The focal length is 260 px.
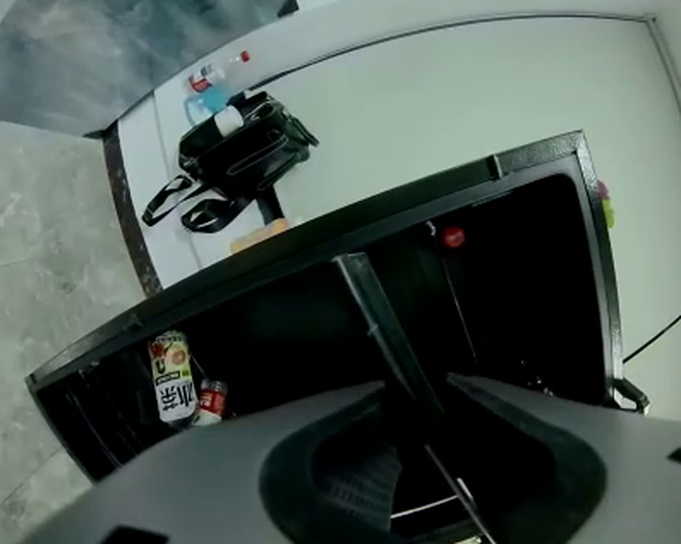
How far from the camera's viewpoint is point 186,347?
0.560 meters

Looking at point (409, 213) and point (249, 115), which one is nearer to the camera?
point (409, 213)

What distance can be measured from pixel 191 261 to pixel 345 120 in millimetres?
668

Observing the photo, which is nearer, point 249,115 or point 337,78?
point 249,115

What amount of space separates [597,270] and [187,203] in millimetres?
907

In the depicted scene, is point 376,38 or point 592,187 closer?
point 592,187

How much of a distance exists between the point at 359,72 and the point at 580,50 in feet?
3.244

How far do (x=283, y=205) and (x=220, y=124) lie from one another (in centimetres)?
34.9

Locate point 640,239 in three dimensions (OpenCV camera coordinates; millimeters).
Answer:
(1344, -133, 665)

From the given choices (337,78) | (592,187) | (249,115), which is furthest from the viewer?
(337,78)

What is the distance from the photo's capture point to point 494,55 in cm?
66.6

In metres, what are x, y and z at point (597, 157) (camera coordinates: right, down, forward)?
(1.012, -0.477, 0.648)

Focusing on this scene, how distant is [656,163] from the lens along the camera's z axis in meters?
0.567

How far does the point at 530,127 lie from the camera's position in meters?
0.693

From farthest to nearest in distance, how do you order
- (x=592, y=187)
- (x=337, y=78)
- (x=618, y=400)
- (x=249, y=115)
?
(x=337, y=78), (x=249, y=115), (x=618, y=400), (x=592, y=187)

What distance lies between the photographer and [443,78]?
2.387ft

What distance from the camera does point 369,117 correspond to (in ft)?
2.640

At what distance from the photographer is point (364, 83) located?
787 mm

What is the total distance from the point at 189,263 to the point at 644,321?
2.004 m

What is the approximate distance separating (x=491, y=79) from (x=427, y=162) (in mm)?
421

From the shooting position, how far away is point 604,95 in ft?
1.893

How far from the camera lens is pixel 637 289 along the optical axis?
0.712 metres

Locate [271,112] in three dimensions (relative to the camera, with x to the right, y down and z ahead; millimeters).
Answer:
(-189, -387, 599)
